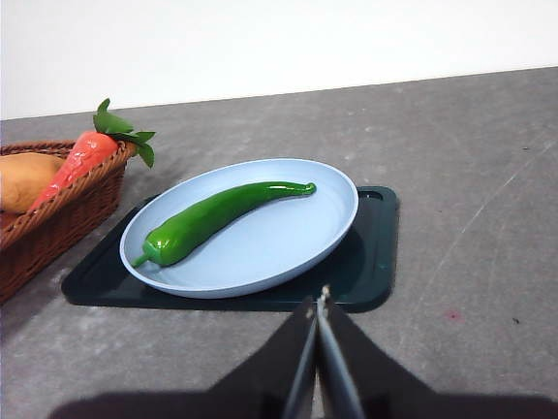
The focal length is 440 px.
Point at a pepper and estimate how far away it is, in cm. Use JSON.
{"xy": [188, 229], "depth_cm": 35.6}
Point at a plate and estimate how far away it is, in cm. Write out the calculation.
Location: (285, 237)
Edge pixels: (123, 263), (357, 195)
Span in pixels = √((357 - 123)² + (263 - 195)²) = 244 px
True span ≈ 18.9 cm
Depth = focal length · true span / span in pixels = 440 · 18.9 / 244 = 34.1 cm
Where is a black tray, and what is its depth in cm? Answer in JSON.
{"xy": [358, 269], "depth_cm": 32.7}
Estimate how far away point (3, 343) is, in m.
0.32
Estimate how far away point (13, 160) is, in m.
0.43
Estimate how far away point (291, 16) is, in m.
0.68
